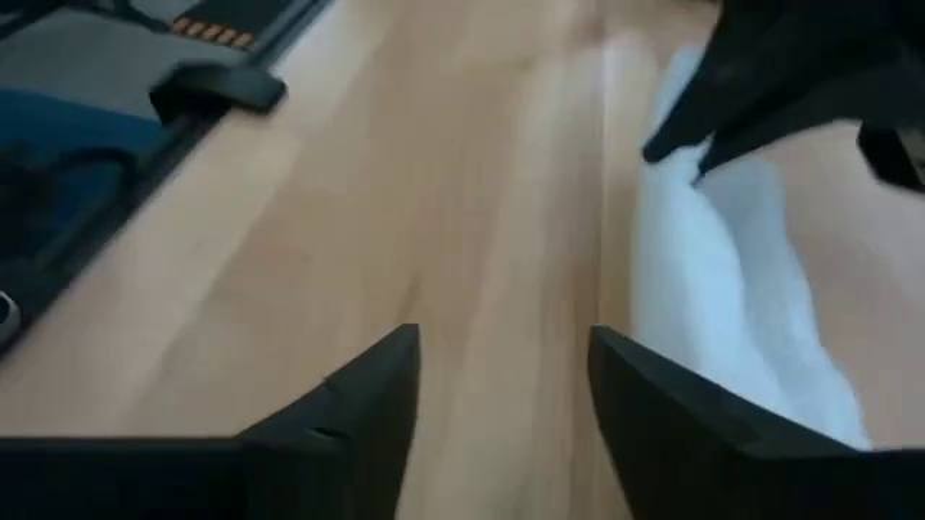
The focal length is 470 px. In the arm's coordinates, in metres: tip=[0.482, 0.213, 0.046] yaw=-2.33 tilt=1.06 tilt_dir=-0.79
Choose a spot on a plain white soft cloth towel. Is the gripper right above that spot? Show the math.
Plain white soft cloth towel: at (746, 280)
Going straight down, the gripper lands at: (490, 422)
Error right in the picture: about 0.107 m
Error up in the picture: about 0.062 m
Picture right, in the arm's axes = (cos(yaw), sin(yaw)) = (cos(-2.33), sin(-2.33)) = (-0.688, -0.725)
Picture up, in the arm's axes = (-sin(yaw), cos(yaw)) = (0.725, -0.688)
Move = error right * picture right + error up * picture up = 0.107 * (-0.688, -0.725) + 0.062 * (0.725, -0.688) = (-0.029, -0.120) m
Target = tip + move = (0.482, 0.213) + (-0.029, -0.120) = (0.453, 0.093) m
Distance to move = sqrt((-0.029)^2 + (-0.120)^2) = 0.123 m
Lined up (within 0.02 m)? 0.123 >= 0.02, so no
